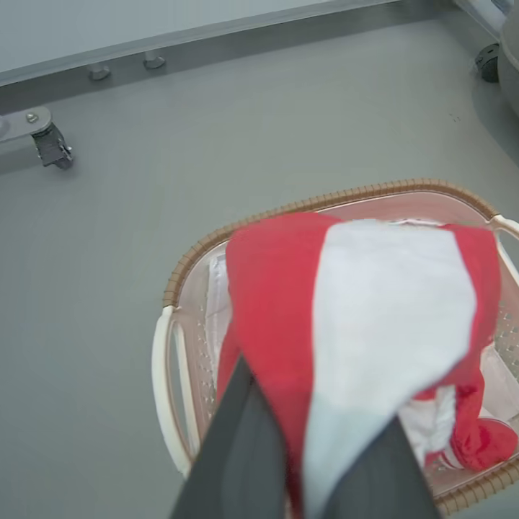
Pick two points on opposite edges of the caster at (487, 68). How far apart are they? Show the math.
True size ≈ 6.0 cm
Edge pixels: (487, 46), (487, 81)
Size in pixels = 81 - 46 = 35 px
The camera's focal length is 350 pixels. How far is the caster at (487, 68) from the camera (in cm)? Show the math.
Distance from the camera = focal length × true size / size in pixels = 350 × 6.0 / 35 = 60.0 cm
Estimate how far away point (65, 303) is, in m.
0.425
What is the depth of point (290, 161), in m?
0.525
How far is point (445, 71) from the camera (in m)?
0.620
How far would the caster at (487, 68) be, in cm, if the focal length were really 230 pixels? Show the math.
Distance from the camera = focal length × true size / size in pixels = 230 × 6.0 / 35 = 39.4 cm
